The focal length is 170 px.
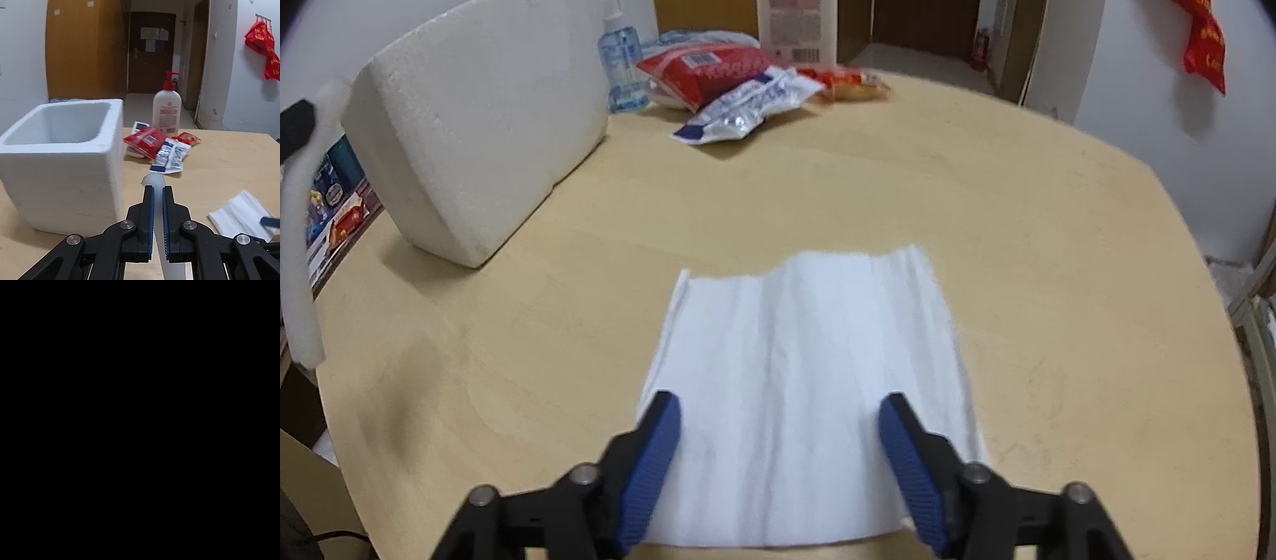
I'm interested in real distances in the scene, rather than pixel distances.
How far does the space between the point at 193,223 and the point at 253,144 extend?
55.6 centimetres

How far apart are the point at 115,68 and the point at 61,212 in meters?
2.516

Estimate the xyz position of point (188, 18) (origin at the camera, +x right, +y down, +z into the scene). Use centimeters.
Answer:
(90.5, -247.5, 274.1)

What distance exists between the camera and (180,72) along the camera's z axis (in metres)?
3.623

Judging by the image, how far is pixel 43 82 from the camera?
1530mm

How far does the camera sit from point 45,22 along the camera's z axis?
1.270m

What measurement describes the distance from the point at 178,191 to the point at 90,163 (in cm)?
22.2

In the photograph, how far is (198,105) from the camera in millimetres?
2409

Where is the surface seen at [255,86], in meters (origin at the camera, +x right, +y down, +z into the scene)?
(1.154, -0.561, 1.413)

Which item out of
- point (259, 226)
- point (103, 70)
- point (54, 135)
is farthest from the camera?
point (103, 70)

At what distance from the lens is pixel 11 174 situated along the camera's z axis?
6.69 inches

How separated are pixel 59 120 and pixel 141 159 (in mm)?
219

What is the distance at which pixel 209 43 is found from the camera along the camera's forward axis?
6.179ft

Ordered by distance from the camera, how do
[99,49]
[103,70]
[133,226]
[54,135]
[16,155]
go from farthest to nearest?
[103,70] > [99,49] > [54,135] > [16,155] > [133,226]

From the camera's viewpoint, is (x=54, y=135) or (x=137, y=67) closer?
(x=54, y=135)

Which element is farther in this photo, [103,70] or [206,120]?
[206,120]

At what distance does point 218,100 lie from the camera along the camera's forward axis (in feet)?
5.613

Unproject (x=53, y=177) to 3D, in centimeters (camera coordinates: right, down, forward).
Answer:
(-9.7, 4.0, 17.2)

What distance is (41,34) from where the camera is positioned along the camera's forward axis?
1.286 m

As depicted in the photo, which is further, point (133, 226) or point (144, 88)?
point (144, 88)

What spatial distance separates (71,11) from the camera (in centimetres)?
124.0

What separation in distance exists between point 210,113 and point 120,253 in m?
2.140

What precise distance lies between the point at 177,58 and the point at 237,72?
267.9cm
